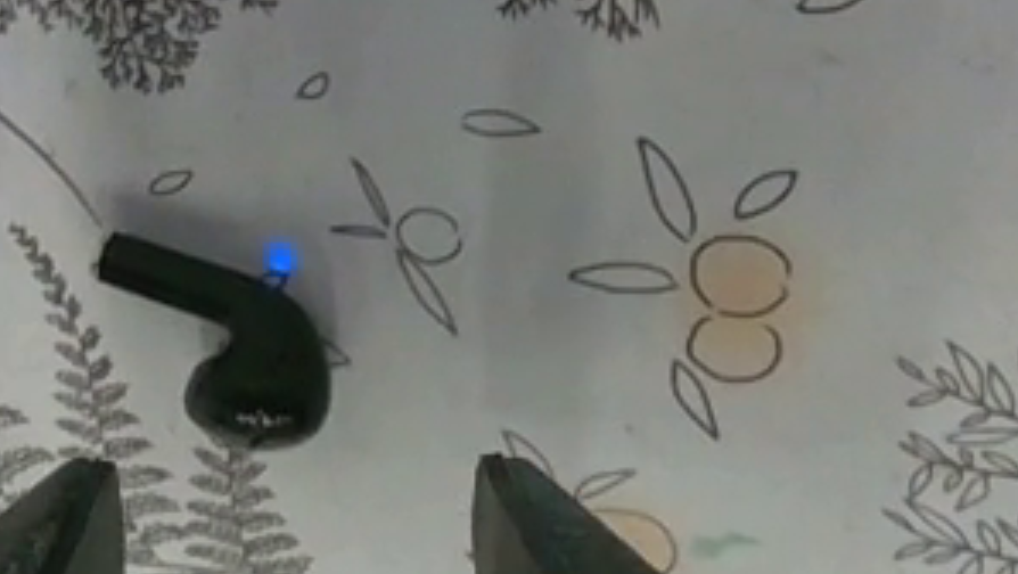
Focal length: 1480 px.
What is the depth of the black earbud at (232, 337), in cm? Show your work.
Actual span ≈ 2.5 cm
Opposite edges: (173, 248), (299, 439)
Span in the image = √((299 − 173)² + (439 − 248)²) = 229 px
Depth = focal length × actual span / span in the image = 1480 × 2.5 / 229 = 16.2 cm
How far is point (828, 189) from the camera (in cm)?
13.7
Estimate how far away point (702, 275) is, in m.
0.146
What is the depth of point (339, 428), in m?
0.171
